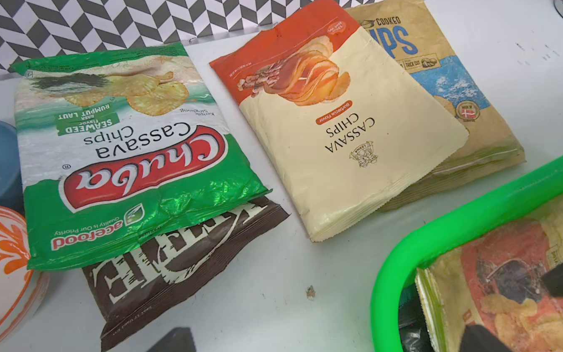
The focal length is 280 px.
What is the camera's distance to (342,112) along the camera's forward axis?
333mm

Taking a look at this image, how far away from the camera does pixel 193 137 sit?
315mm

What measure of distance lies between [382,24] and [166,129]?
0.333 meters

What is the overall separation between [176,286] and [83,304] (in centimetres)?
9.9

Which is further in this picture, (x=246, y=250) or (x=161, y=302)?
(x=246, y=250)

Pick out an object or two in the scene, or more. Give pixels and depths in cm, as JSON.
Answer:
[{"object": "brown bag", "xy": [170, 279], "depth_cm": 25.7}]

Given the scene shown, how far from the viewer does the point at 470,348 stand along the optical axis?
85 millimetres

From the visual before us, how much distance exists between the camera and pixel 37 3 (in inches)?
15.07

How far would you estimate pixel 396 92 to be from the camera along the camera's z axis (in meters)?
0.321

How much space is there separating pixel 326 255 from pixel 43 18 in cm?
45.5

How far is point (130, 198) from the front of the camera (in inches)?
10.67

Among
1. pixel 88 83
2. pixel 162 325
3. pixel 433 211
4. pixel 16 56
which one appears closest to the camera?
pixel 162 325

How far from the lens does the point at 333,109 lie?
1.108 feet

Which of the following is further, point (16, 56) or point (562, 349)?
point (16, 56)

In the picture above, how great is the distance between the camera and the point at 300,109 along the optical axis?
35.0cm

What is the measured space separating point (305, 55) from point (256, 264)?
263 millimetres

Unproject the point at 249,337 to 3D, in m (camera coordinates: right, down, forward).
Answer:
(-0.028, 0.137, 0.261)

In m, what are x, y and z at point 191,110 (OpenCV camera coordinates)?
(-0.104, -0.072, 0.347)
